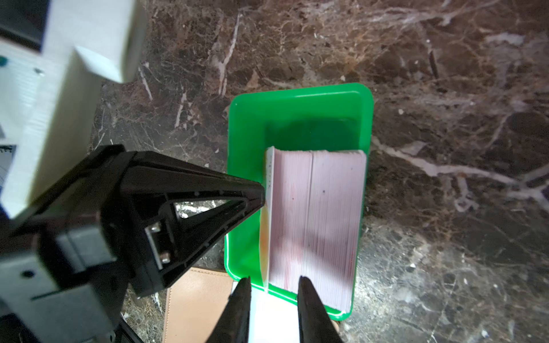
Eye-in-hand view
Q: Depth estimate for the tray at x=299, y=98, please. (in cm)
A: Approximately 12 cm
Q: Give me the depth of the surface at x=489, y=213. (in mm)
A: Approximately 116 mm
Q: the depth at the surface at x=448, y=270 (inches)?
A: Approximately 5 in
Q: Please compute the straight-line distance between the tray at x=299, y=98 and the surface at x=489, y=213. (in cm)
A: Approximately 13 cm
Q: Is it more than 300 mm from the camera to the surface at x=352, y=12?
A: No
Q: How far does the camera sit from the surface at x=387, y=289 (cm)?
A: Approximately 14 cm
